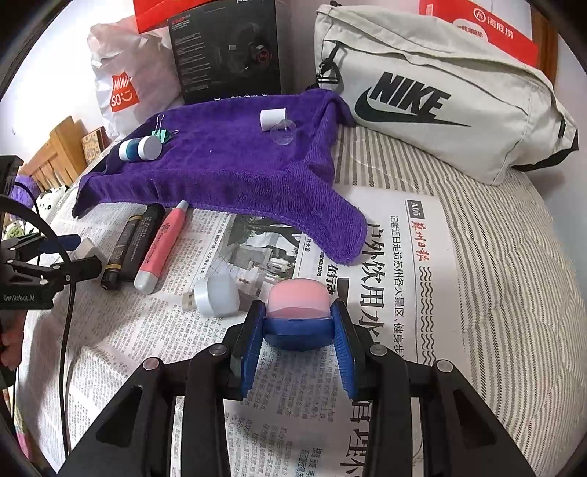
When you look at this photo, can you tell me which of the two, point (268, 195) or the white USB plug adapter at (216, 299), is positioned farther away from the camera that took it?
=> point (268, 195)
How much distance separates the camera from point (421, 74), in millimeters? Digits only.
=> 164
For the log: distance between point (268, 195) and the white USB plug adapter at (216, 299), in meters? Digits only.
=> 0.079
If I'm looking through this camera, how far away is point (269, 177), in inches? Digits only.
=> 5.7
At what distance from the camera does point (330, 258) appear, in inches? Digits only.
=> 5.8
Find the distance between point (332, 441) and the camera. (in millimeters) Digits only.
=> 77
